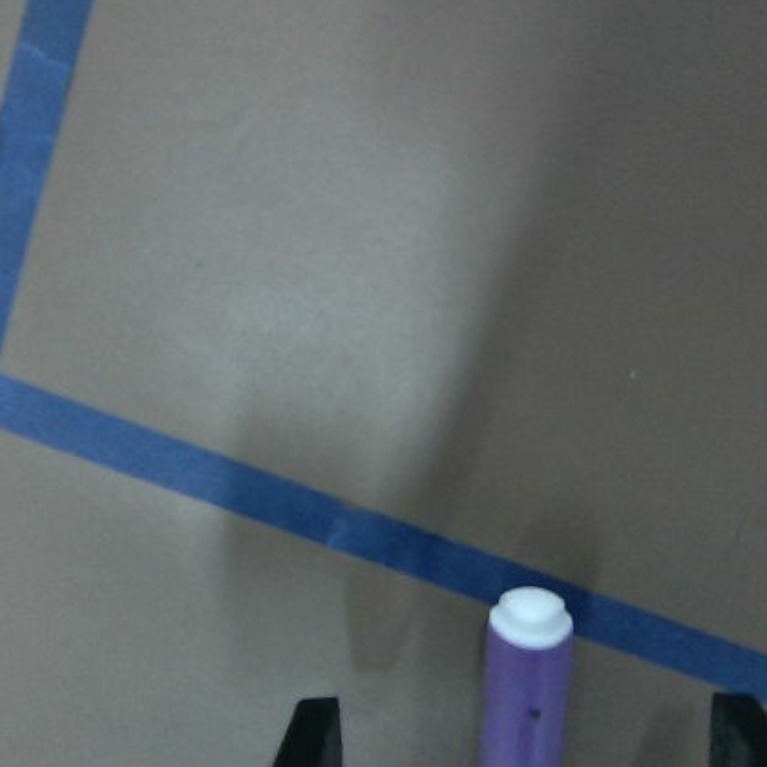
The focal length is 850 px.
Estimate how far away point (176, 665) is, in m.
0.166
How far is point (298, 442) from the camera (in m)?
0.154
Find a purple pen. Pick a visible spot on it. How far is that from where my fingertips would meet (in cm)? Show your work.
Where the fingertips would meet: pixel (523, 734), depth ~ 16.0 cm
Purple pen: pixel (528, 641), depth ~ 15.2 cm
Forward = object depth - fingertip depth = 15.2 - 16.0 = -0.8 cm
Right of the fingertips ~ 0.0 cm
Down from the fingertips ~ -2.0 cm
Distance = sqrt(forward**2 + right**2 + down**2) = sqrt((-0.8)**2 + 0.0**2 + (-2.0)**2) = 2.2 cm
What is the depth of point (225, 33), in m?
0.136
